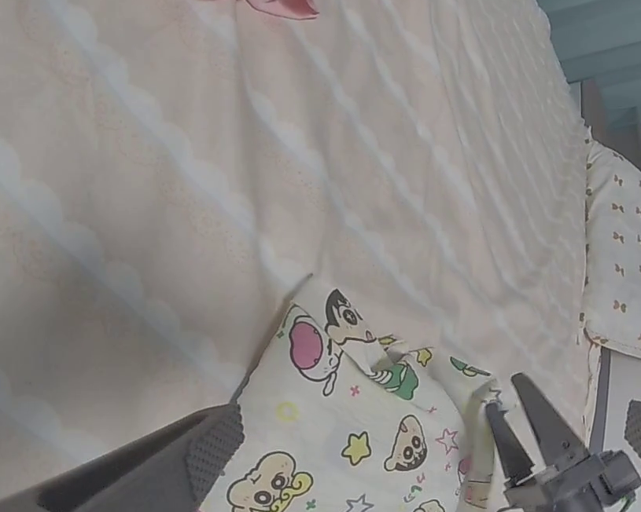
how far past pixel (324, 277) is pixel (558, 4), depth-wise
[centimetres] Format: JSON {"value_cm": 75.3}
Tell me the distance from the viewpoint to pixel (528, 132). [centimetres] Format: JSON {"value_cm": 67.2}
Does the camera see pixel (303, 227) from a shorter distance than pixel (591, 357)? Format: JSON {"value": true}
Would you say pixel (315, 499) or pixel (361, 184) is farther from the camera? Format: JSON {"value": "pixel (361, 184)"}
Taking depth into account, what's the distance between pixel (591, 357) and pixel (558, 4)? [centimetres] Format: JSON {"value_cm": 114.8}
What's the straight distance from pixel (315, 499) over to pixel (528, 132)? [centimetres] Format: JSON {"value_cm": 69.9}
